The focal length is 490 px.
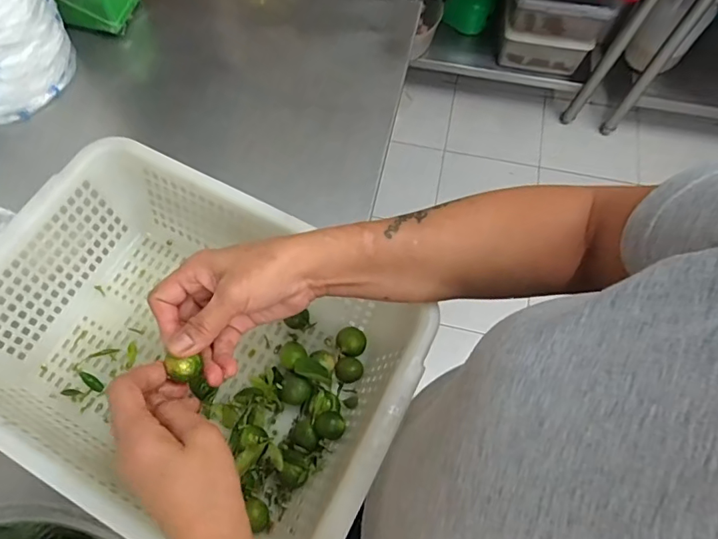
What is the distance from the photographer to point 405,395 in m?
0.356

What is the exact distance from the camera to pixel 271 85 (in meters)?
0.613

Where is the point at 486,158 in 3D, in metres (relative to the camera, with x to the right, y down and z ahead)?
(0.419, -0.378, 1.777)

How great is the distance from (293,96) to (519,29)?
1242 mm

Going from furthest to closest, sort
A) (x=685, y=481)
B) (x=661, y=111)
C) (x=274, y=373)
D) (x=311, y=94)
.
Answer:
1. (x=661, y=111)
2. (x=311, y=94)
3. (x=274, y=373)
4. (x=685, y=481)

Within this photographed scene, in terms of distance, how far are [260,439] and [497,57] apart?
65.16 inches

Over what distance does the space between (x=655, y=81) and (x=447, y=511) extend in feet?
6.141

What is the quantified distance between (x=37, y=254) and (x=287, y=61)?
1.293 ft

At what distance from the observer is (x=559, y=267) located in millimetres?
367

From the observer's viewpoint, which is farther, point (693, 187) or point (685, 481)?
point (693, 187)

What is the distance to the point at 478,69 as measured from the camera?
1743 millimetres

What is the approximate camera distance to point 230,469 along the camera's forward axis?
27.7cm

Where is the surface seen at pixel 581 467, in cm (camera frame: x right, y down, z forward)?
(8.8, 8.1, 21.0)

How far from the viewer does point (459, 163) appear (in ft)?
5.798

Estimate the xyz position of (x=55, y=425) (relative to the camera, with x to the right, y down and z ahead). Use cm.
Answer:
(-25.6, 13.1, 37.8)

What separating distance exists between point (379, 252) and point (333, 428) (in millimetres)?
154

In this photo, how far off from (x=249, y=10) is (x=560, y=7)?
3.750ft

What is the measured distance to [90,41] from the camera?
638 mm

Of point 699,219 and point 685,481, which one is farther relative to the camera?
point 699,219

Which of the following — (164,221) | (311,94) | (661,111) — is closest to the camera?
(164,221)

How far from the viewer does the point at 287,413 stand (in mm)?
435

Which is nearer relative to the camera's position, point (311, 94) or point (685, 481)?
point (685, 481)

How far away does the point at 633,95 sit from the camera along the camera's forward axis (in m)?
1.768
